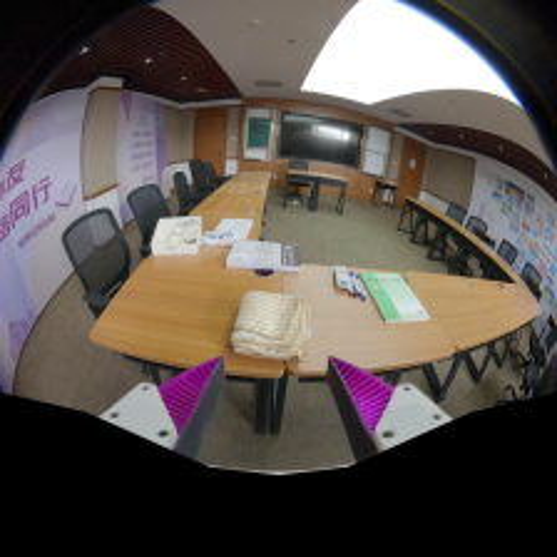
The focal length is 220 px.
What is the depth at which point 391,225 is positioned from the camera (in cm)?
417.2

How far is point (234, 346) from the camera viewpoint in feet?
1.593

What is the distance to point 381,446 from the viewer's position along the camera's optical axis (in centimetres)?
5.4

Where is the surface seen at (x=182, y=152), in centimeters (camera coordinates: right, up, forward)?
(-258.9, 336.5, 474.4)

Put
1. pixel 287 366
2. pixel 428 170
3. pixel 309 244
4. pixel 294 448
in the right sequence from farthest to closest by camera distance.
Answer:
pixel 428 170
pixel 309 244
pixel 294 448
pixel 287 366

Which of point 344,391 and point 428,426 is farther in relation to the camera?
point 344,391

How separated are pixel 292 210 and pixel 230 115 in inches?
131.16

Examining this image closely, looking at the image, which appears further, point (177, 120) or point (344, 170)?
point (344, 170)

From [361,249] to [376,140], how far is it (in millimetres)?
4224

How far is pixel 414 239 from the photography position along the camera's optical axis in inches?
135.01

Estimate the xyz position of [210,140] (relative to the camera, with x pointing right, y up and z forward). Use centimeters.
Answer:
(-184.0, 367.8, 477.9)

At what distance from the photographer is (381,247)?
120.00 inches

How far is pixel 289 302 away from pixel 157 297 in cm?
42.7

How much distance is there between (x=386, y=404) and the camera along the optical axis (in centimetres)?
8.1

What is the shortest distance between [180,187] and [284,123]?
4170mm

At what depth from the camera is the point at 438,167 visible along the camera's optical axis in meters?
4.596

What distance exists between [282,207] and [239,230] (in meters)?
3.283

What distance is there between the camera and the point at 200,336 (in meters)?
0.528

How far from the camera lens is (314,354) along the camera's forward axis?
0.514 m

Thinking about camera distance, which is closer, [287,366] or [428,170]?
[287,366]

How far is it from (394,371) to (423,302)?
37.6 centimetres

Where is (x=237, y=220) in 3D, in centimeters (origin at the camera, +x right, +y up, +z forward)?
(-24.3, 33.9, 123.9)

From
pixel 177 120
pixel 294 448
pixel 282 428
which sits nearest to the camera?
pixel 294 448
